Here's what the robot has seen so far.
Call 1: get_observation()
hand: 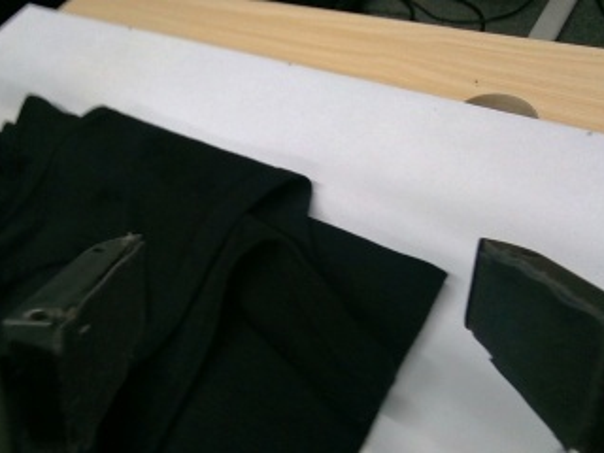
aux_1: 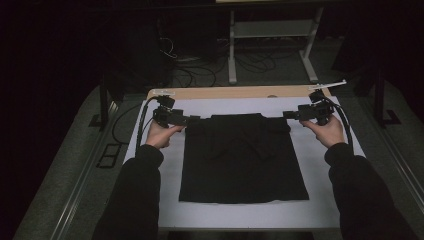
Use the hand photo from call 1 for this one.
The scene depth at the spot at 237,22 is 0.406 meters.
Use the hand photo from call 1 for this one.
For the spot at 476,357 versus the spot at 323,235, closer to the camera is the spot at 476,357.
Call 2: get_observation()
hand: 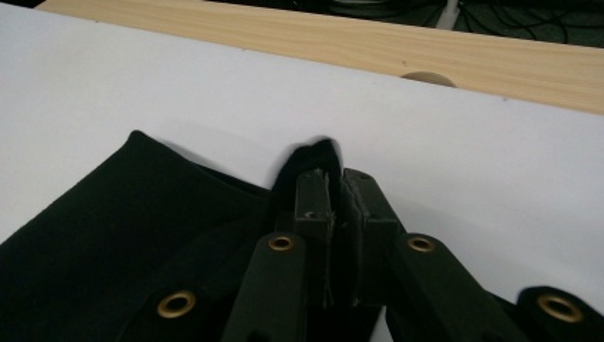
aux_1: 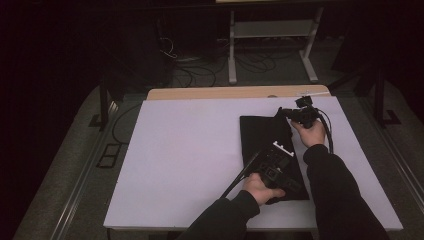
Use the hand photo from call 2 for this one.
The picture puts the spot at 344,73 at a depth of 0.226 meters.
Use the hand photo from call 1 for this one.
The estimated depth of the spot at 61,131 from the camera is 0.314 meters.
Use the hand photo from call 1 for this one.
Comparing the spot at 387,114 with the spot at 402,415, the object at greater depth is the spot at 387,114.
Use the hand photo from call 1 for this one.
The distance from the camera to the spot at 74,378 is 0.063 meters.
